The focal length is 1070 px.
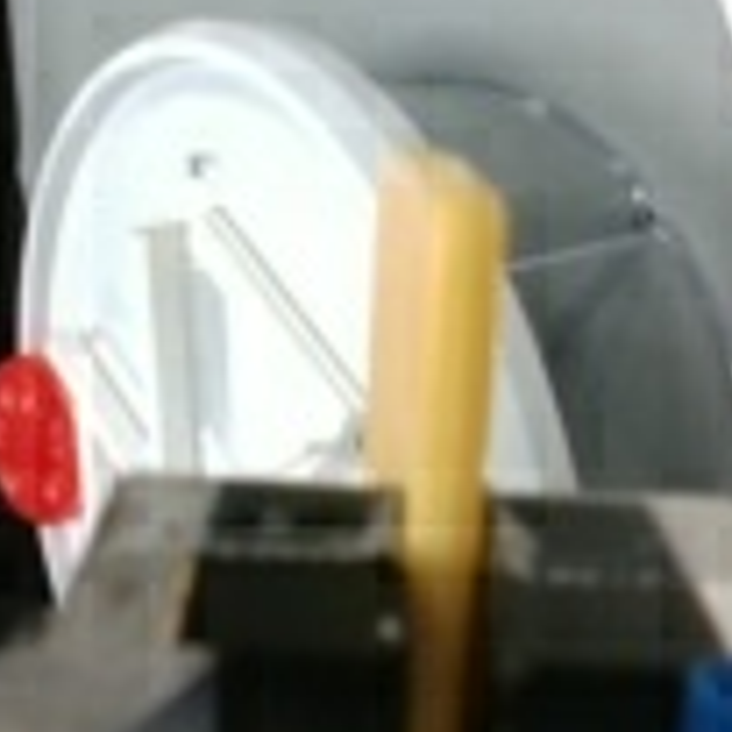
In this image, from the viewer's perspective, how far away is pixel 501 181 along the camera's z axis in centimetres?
28.1

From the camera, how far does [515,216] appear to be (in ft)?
0.89

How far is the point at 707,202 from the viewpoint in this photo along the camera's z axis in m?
0.27

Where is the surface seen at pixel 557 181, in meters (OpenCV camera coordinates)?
(0.050, -0.048, 0.284)

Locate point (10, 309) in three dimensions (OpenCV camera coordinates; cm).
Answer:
(-22.2, -3.5, 68.3)

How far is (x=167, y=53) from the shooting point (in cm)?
28.5

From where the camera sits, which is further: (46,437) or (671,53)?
(46,437)

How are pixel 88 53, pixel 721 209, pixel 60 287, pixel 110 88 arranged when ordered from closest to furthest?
pixel 721 209
pixel 110 88
pixel 60 287
pixel 88 53

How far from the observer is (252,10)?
1.335ft

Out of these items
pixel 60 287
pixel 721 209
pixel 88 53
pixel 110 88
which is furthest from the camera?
pixel 88 53

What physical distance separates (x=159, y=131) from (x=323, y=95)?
93mm

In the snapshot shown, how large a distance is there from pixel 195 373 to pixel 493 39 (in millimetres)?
130

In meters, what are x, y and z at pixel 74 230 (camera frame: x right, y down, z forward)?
(-0.099, -0.046, 0.372)

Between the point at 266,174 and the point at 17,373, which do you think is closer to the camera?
the point at 266,174

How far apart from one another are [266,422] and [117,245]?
0.330ft

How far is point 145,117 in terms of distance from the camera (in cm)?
31.8

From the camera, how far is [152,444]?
0.30 metres

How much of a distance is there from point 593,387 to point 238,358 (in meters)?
0.10

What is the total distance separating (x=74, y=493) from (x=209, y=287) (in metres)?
0.13

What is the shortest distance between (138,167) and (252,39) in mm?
82

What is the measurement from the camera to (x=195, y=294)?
297 mm

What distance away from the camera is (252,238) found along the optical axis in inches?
11.04

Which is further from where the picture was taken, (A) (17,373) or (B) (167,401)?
(A) (17,373)
